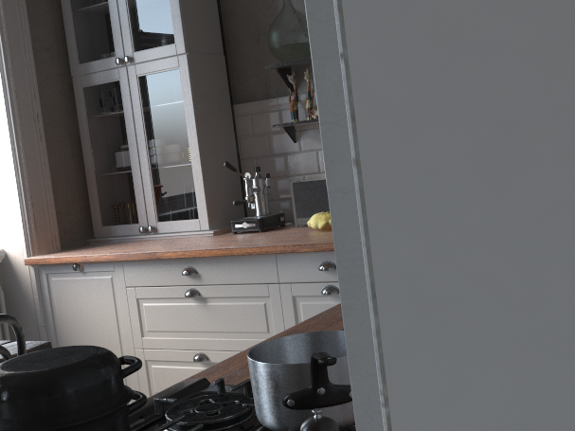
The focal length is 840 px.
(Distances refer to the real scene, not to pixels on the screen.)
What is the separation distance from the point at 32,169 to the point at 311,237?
1.65 metres

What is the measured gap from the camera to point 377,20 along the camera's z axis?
442mm

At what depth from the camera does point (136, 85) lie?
4.39 metres

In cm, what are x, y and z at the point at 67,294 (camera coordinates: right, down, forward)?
(-111, 40, 423)

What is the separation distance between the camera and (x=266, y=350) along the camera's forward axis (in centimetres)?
121

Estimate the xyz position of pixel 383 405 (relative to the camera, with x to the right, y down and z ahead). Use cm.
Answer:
(5, 11, 47)

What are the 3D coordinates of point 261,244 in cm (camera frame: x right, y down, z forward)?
(-11, 12, 358)

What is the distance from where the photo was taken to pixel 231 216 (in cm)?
445

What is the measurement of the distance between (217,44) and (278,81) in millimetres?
385

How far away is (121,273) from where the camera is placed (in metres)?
4.02

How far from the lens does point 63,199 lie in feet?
15.1

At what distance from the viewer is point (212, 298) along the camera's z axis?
148 inches

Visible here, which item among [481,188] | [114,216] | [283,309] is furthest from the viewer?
[114,216]

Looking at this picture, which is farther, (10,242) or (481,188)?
(10,242)

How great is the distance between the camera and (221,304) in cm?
375

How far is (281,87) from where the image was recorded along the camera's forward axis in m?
4.42

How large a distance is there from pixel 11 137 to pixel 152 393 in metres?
1.50

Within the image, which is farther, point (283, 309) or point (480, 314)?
point (283, 309)

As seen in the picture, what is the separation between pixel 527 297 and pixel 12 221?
4242 mm

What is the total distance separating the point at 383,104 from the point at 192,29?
396cm

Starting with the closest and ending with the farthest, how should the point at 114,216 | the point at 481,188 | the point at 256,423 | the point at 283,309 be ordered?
1. the point at 481,188
2. the point at 256,423
3. the point at 283,309
4. the point at 114,216

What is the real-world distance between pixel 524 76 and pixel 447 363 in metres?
0.15

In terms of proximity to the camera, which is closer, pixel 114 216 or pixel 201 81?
pixel 201 81
